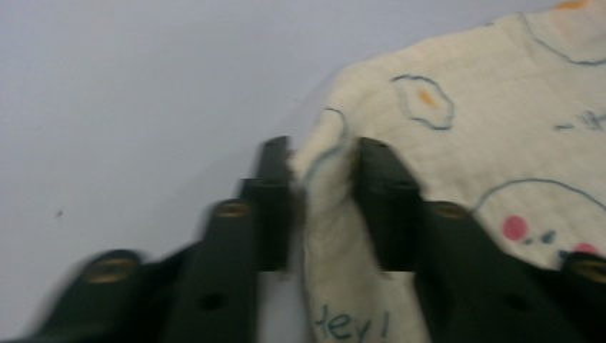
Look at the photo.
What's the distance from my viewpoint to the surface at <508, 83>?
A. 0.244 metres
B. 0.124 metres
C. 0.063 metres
B

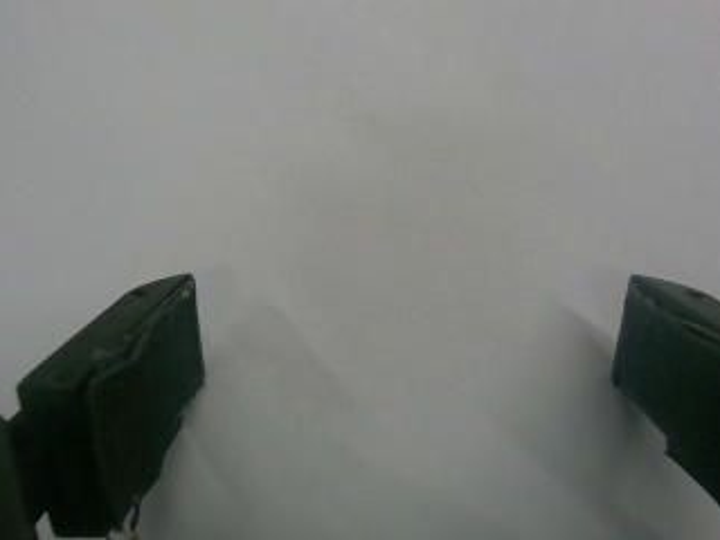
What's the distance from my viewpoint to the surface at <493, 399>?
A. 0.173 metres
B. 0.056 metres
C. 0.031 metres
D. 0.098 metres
D

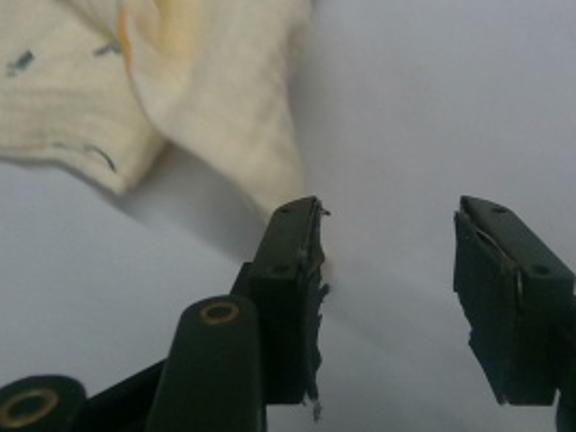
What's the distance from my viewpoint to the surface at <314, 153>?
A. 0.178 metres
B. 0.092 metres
A

